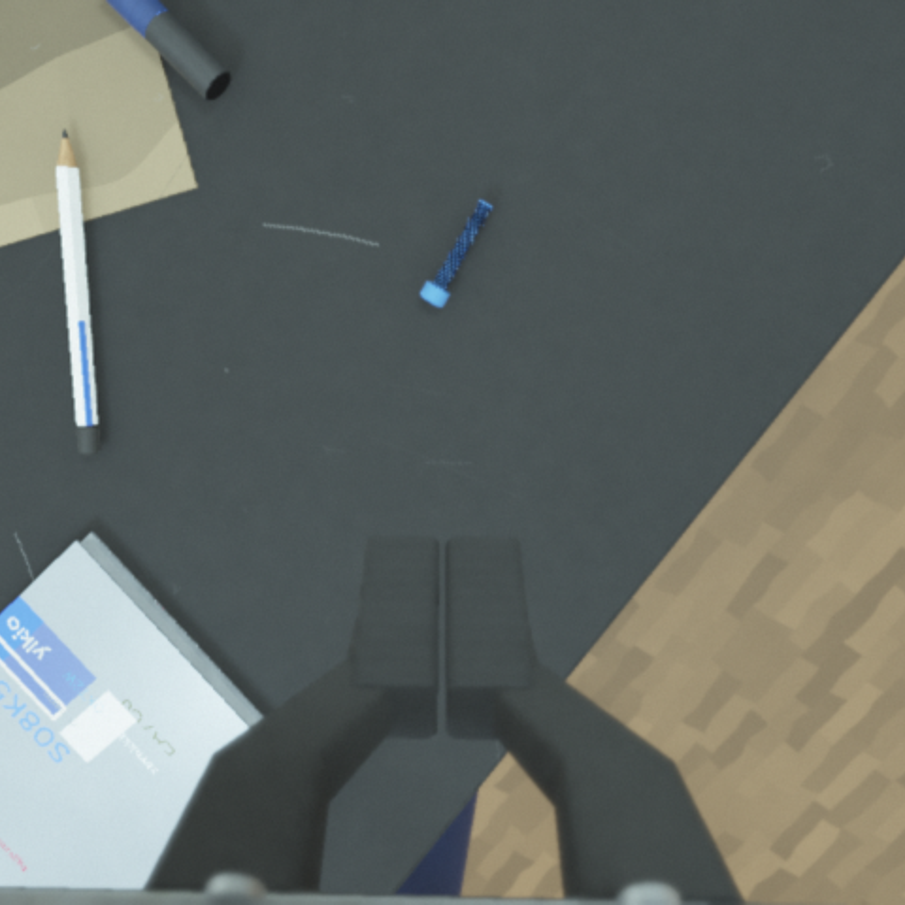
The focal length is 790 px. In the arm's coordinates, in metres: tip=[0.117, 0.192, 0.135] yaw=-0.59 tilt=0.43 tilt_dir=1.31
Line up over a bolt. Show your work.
Bolt: pixel (455, 257)
Spot straight below the gripper: (504, 415)
Error right in the picture ≈ -0.015 m
Error up in the picture ≈ 0.048 m
Picture right, in the arm's axes = (cos(yaw), sin(yaw)) = (cos(-0.59), sin(-0.59)) = (0.831, -0.556)
Picture up, in the arm's axes = (-sin(yaw), cos(yaw)) = (0.556, 0.831)
Move = error right · picture right + error up · picture up = -0.015 · (0.831, -0.556) + 0.048 · (0.556, 0.831) = (0.014, 0.048) m
Target = tip + move = (0.117, 0.192) + (0.014, 0.048) = (0.131, 0.240) m
Distance to move = √(0.014² + 0.048²) = 0.050 m
Lined up before the move (within 0.02 m)? 0.050 ≥ 0.02, so no
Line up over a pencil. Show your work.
Pencil: pixel (78, 298)
Spot straight below the gripper: (504, 415)
Error right in the picture ≈ -0.135 m
Error up in the picture ≈ 0.035 m
Picture right, in the arm's axes = (cos(yaw), sin(yaw)) = (cos(-0.59), sin(-0.59)) = (0.831, -0.556)
Picture up, in the arm's axes = (-sin(yaw), cos(yaw)) = (0.556, 0.831)
Move = error right · picture right + error up · picture up = -0.135 · (0.831, -0.556) + 0.035 · (0.556, 0.831) = (-0.093, 0.104) m
Target = tip + move = (0.117, 0.192) + (-0.093, 0.104) = (0.024, 0.296) m
Distance to move = √((-0.093)² + 0.104²) = 0.140 m
Lined up before the move (within 0.02 m)? 0.140 ≥ 0.02, so no
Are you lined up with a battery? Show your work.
Battery: pixel (176, 46)
Spot straight below the gripper: (504, 415)
Error right in the picture ≈ -0.095 m
Error up in the picture ≈ 0.105 m
Picture right, in the arm's axes = (cos(yaw), sin(yaw)) = (cos(-0.59), sin(-0.59)) = (0.831, -0.556)
Picture up, in the arm's axes = (-sin(yaw), cos(yaw)) = (0.556, 0.831)
Move = error right · picture right + error up · picture up = -0.095 · (0.831, -0.556) + 0.105 · (0.556, 0.831) = (-0.021, 0.140) m
Target = tip + move = (0.117, 0.192) + (-0.021, 0.140) = (0.096, 0.332) m
Distance to move = √((-0.021)² + 0.140²) = 0.142 m
Lined up (within 0.02 m)? 0.142 ≥ 0.02, so no
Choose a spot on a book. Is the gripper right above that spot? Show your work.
Book: pixel (42, 745)
Spot straight below the gripper: (504, 415)
Error right in the picture ≈ -0.166 m
Error up in the picture ≈ -0.127 m
Picture right, in the arm's axes = (cos(yaw), sin(yaw)) = (cos(-0.59), sin(-0.59)) = (0.831, -0.556)
Picture up, in the arm's axes = (-sin(yaw), cos(yaw)) = (0.556, 0.831)
Move = error right · picture right + error up · picture up = -0.166 · (0.831, -0.556) + (-0.127) · (0.556, 0.831) = (-0.209, -0.013) m
Target = tip + move = (0.117, 0.192) + (-0.209, -0.013) = (-0.092, 0.179) m
Distance to move = √((-0.209)² + (-0.013)²) = 0.209 m
Lined up (within 0.02 m)? 0.209 ≥ 0.02, so no
